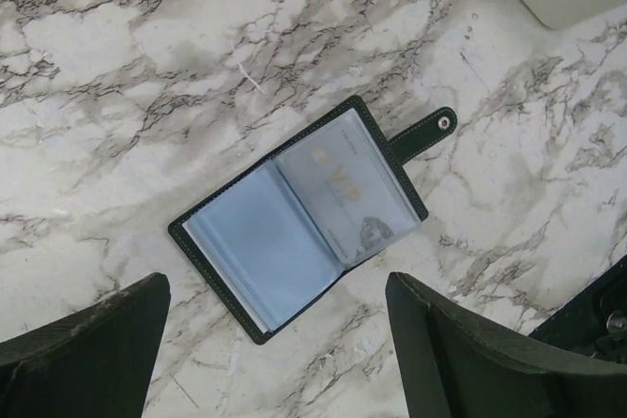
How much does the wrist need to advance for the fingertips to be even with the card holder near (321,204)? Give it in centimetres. Still 11.2 cm.
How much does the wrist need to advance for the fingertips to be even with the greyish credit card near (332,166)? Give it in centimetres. Still 12.6 cm.
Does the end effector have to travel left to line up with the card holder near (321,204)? no
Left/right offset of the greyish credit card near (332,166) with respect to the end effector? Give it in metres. For the greyish credit card near (332,166): 0.030 m right.
